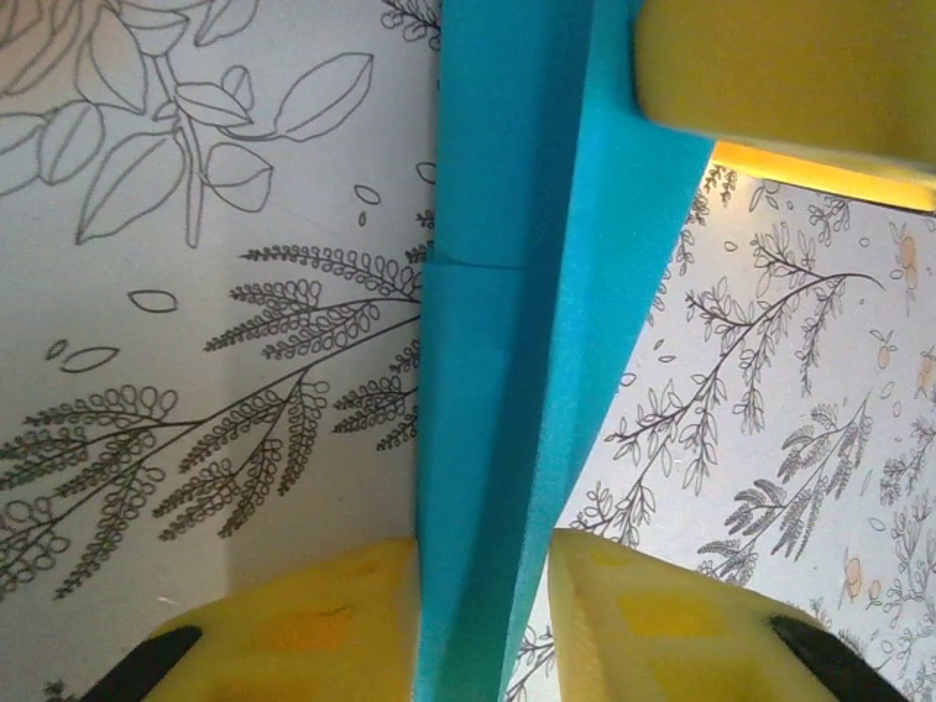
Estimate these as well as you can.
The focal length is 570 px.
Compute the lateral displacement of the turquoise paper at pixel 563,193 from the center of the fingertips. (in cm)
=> right by 1.2
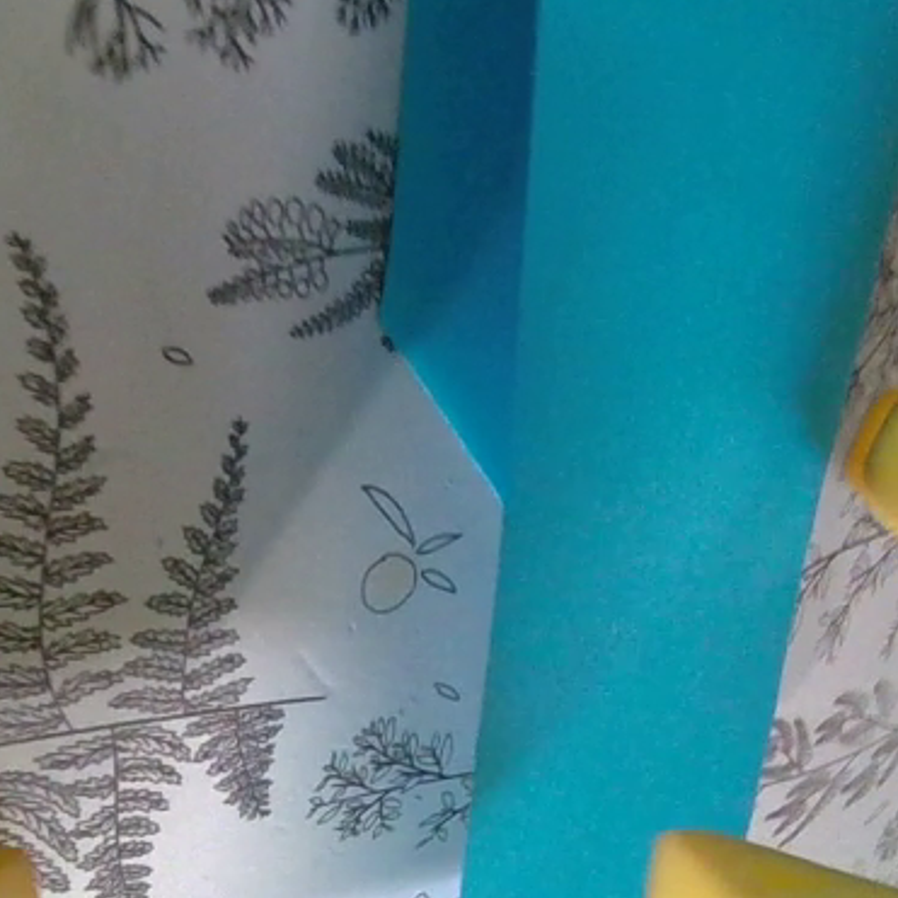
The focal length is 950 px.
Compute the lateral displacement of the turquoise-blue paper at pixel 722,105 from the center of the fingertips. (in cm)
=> right by 4.0
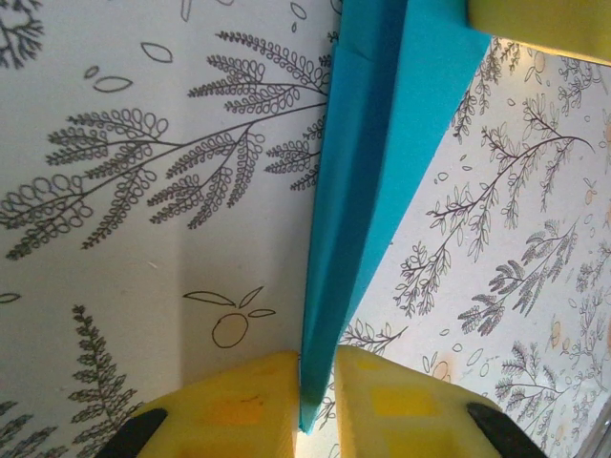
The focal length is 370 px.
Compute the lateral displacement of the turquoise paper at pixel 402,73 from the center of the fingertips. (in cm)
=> right by 2.1
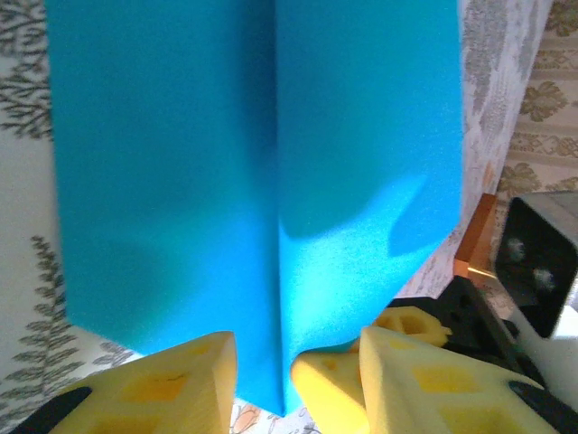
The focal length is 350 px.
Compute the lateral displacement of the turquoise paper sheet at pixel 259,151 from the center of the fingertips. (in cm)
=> left by 1.2
